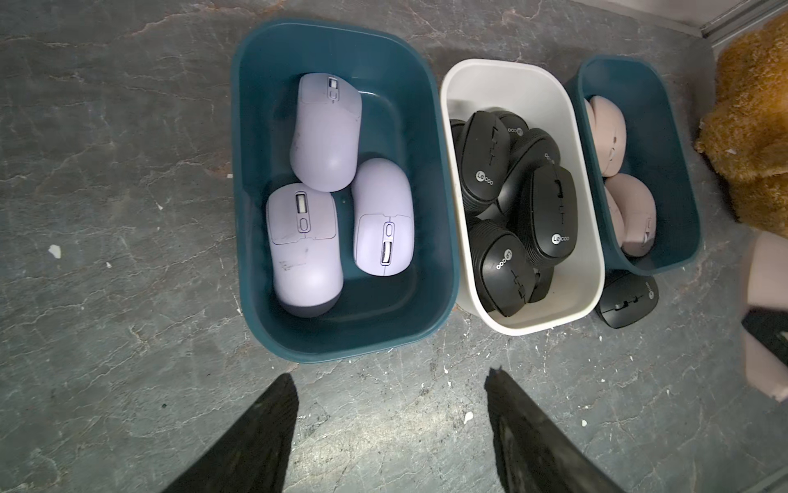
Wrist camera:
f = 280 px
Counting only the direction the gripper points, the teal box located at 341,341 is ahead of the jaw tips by 9.5 cm.
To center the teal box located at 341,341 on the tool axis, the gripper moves 4.1 cm to the left and 7.8 cm down.
